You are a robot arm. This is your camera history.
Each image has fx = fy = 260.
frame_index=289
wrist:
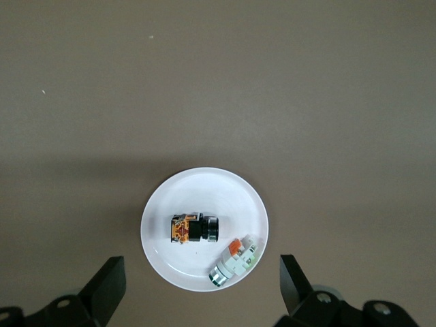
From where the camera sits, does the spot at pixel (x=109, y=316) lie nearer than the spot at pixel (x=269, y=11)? yep
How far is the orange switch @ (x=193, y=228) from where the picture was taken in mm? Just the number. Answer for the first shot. 364
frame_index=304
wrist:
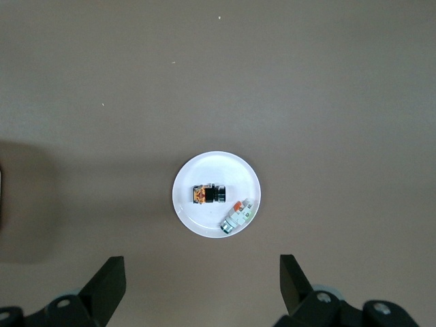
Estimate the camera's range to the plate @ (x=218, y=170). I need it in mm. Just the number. 560
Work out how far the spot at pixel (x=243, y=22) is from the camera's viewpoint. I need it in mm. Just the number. 533
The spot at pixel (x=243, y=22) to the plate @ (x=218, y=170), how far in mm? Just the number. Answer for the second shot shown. 307
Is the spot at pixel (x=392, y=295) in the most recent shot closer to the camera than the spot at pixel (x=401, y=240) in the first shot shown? nope
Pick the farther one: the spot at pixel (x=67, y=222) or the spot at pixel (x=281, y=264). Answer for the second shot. spot at pixel (x=67, y=222)
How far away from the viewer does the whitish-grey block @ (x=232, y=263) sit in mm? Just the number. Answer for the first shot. 369
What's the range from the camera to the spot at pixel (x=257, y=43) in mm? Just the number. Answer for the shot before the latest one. 384
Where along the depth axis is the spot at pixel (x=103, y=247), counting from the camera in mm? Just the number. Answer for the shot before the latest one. 388
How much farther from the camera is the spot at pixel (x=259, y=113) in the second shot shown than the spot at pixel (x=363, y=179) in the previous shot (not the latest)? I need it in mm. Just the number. 140
